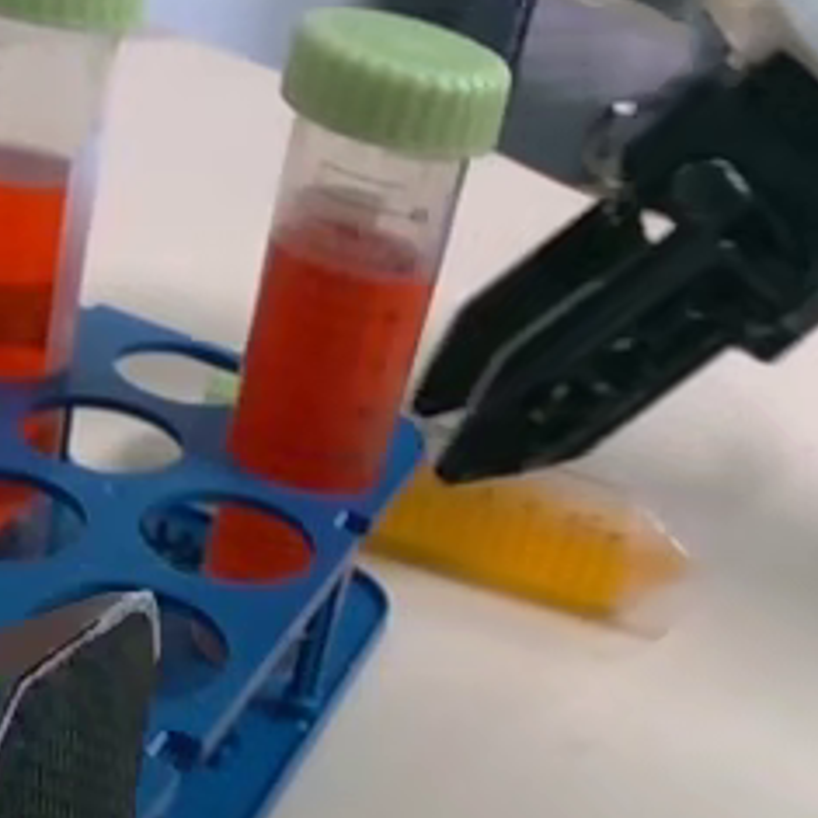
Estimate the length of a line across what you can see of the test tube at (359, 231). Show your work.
True size ≈ 8.0 cm
Edge pixels: (295, 488), (412, 22)
Size in pixels = √((412 - 295)² + (488 - 22)²) = 480 px
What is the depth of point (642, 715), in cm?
28.1
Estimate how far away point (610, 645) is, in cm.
30.0
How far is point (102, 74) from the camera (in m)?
0.231
